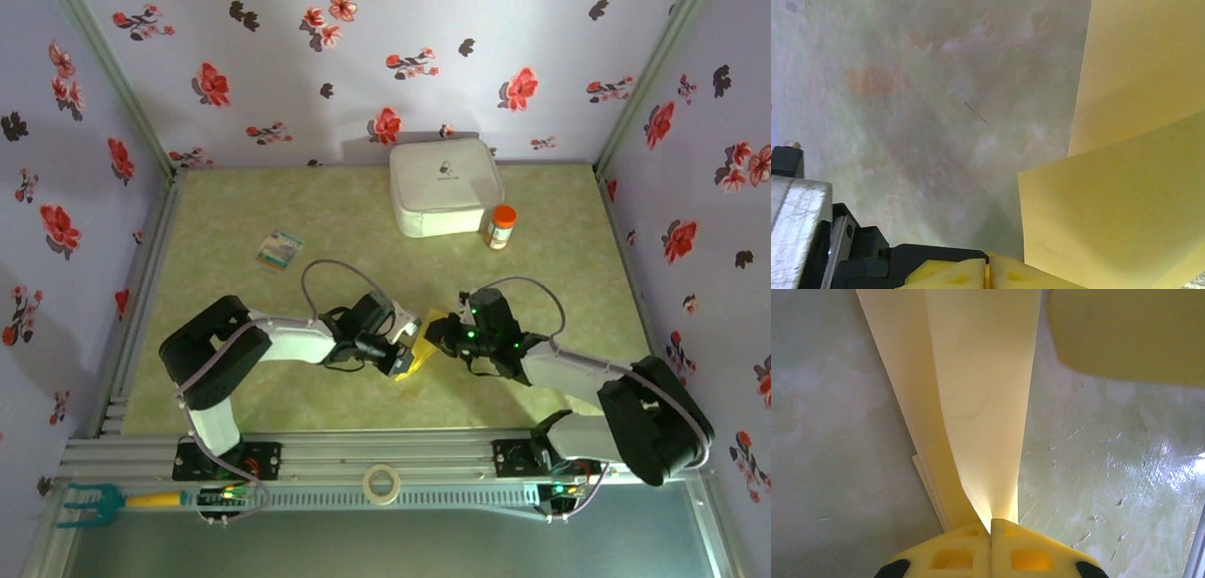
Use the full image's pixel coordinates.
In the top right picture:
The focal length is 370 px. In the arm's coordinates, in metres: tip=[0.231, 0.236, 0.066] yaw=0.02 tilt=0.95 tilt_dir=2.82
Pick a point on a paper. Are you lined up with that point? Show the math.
Paper: pixel (1169, 139)
Spot straight below the gripper: (1115, 219)
Gap right in the image ~ 0.023 m
Gap up in the image ~ 0.033 m
Image right, in the arm's axes = (cos(yaw), sin(yaw)) = (cos(0.02), sin(0.02)) = (1.000, 0.020)
Image up, in the arm's axes = (-sin(yaw), cos(yaw)) = (-0.020, 1.000)
Move = gap right * image right + gap up * image up = 0.023 * (1.000, 0.020) + 0.033 * (-0.020, 1.000) = (0.022, 0.033) m
Goal = tip + move = (0.231, 0.236) + (0.022, 0.033) = (0.253, 0.269) m
Distance to move = sqrt(0.022**2 + 0.033**2) = 0.040 m
Lined up (within 0.02 m)? 0.040 >= 0.02, so no
